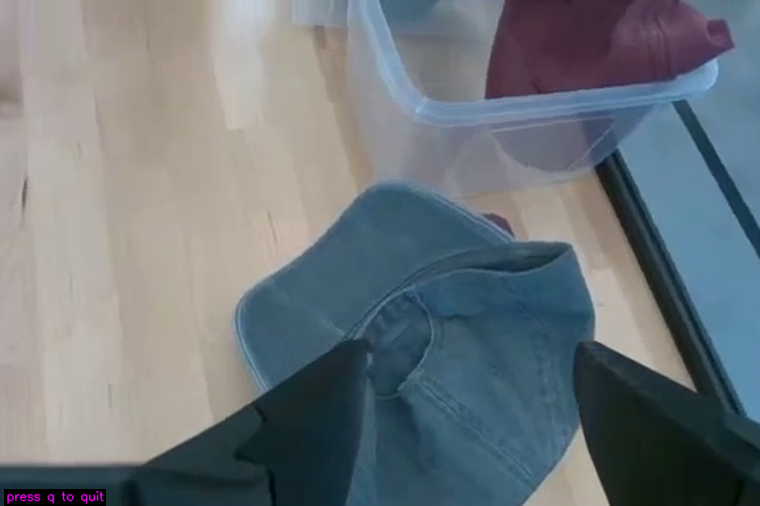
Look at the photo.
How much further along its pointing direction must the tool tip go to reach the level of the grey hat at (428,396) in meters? Approx. 0.183 m.
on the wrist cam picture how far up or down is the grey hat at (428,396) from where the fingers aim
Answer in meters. Go 0.126 m down.
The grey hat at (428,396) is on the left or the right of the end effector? Should be left.
